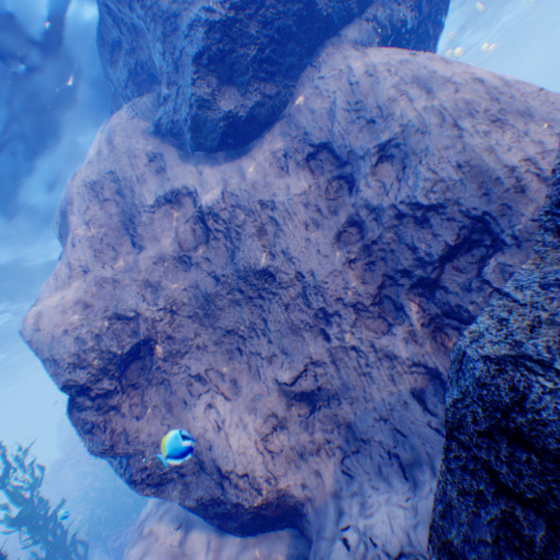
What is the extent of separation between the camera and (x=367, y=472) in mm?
4531

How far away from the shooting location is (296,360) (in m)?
5.24

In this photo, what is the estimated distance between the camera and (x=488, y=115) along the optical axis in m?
4.52

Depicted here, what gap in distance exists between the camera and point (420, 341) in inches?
181

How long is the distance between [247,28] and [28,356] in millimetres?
42346

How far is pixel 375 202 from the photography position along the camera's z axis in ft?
16.6

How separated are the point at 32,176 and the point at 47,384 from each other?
81.3 m

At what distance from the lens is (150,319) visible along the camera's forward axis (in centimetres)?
551

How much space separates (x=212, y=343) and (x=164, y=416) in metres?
1.32

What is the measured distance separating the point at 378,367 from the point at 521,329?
9.76ft

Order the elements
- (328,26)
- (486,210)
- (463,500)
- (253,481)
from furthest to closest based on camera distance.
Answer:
1. (328,26)
2. (253,481)
3. (486,210)
4. (463,500)

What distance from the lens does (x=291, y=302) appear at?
5.46 metres

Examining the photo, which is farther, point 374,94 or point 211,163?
point 211,163

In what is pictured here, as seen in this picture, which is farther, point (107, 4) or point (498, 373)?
point (107, 4)

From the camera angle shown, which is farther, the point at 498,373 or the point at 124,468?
the point at 124,468

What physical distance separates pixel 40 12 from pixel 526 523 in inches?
408

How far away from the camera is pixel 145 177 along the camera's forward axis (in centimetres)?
680

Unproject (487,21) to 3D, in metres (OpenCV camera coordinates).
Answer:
(15.55, -19.35, 24.45)

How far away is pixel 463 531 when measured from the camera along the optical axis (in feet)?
6.81

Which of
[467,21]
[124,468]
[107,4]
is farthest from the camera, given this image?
[467,21]

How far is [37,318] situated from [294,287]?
13.7ft

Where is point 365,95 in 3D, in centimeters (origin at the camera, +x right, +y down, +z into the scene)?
(141, -303, 541)

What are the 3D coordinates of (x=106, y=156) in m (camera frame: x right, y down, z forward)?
(-3.70, -2.64, 7.03)
